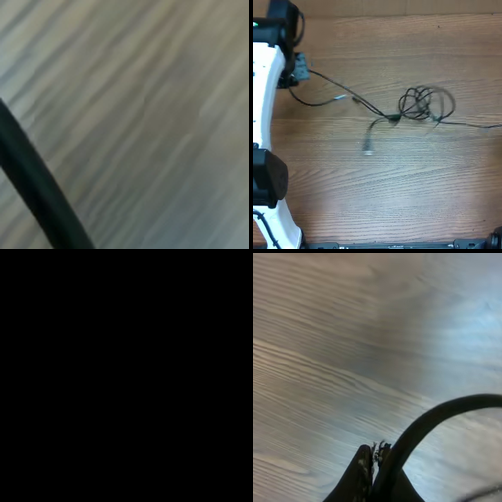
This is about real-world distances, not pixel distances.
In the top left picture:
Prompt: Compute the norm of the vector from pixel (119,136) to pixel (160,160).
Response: 2.0 cm

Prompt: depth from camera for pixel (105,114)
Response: 22.4 cm

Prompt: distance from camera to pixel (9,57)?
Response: 21.8 cm

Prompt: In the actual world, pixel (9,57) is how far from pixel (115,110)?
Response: 4.6 cm

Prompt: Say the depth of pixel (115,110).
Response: 22.5 cm

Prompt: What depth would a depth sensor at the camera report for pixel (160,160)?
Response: 22.8 cm

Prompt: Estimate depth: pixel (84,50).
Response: 22.3 cm

